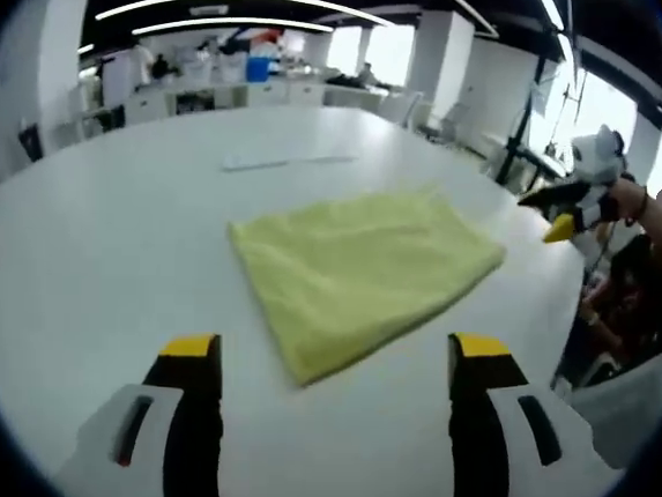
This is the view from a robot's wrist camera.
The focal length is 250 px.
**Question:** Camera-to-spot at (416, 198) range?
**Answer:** 43 centimeters

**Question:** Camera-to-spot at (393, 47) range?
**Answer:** 383 centimeters

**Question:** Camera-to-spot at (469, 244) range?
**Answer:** 35 centimeters

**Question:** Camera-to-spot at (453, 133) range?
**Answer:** 295 centimeters

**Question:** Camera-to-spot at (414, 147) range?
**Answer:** 71 centimeters

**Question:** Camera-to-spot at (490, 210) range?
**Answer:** 46 centimeters

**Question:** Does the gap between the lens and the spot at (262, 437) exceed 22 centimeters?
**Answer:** No

